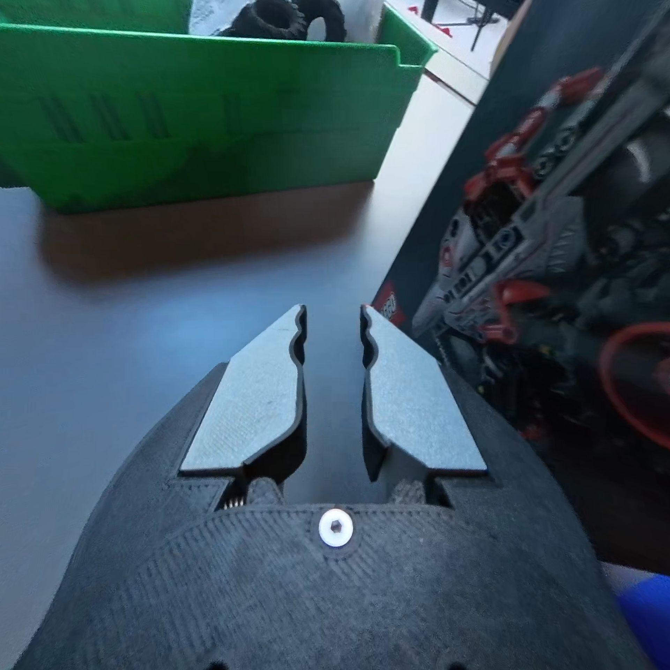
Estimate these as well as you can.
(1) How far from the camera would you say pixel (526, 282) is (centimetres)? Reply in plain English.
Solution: That's 9 cm.
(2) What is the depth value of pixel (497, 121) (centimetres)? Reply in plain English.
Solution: I'd estimate 9 cm.
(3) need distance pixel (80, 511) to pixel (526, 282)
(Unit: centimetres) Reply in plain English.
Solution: Roughly 21 cm.
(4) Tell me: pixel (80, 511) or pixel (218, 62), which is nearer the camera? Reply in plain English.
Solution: That's pixel (80, 511).
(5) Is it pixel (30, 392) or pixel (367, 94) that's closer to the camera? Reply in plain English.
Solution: Pixel (30, 392) is closer.
